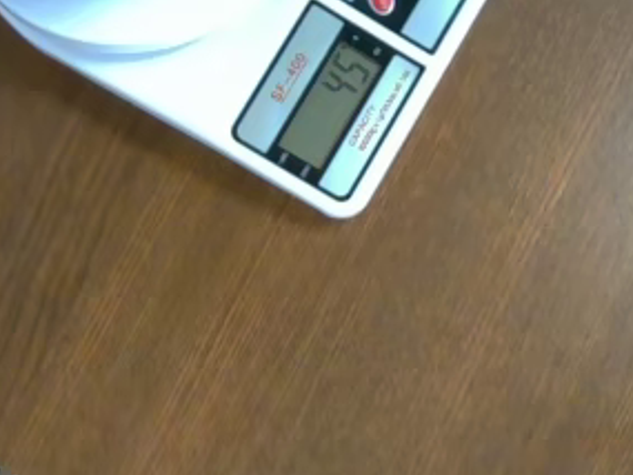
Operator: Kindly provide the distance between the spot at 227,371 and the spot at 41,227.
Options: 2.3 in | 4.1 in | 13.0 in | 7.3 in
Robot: 4.1 in
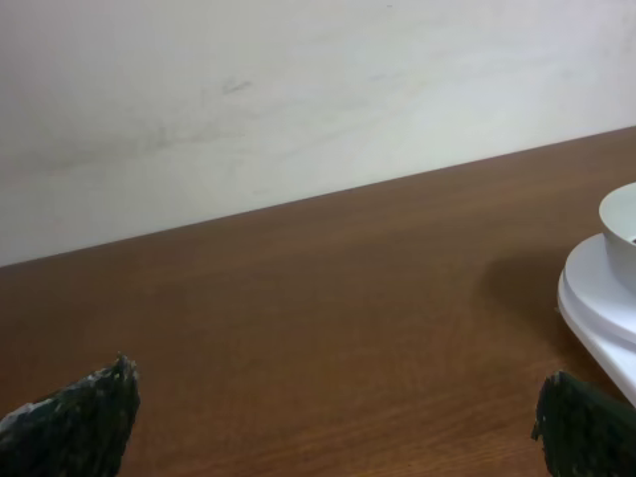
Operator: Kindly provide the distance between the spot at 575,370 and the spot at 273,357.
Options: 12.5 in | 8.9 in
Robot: 8.9 in
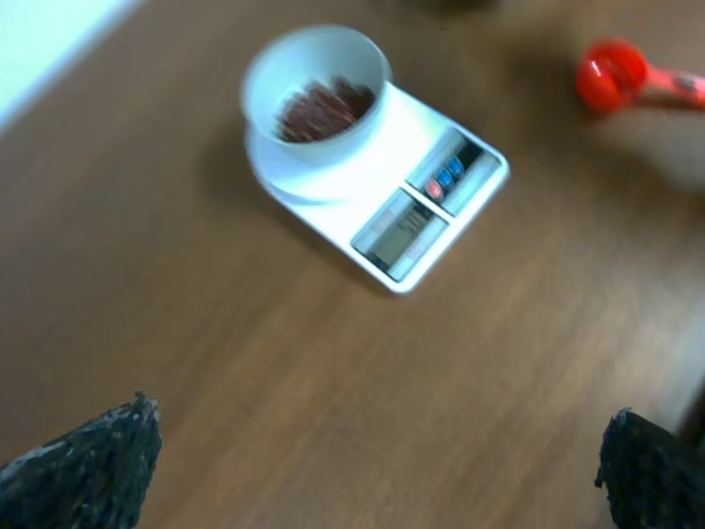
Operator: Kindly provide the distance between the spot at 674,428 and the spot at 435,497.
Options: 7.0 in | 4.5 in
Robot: 7.0 in
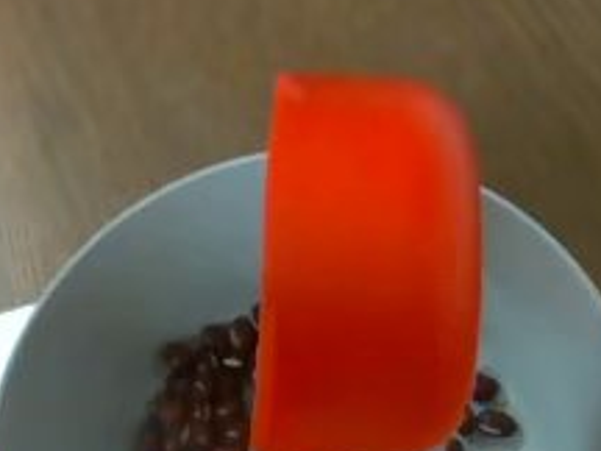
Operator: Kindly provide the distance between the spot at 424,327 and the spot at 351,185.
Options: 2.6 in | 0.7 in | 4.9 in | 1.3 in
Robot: 0.7 in
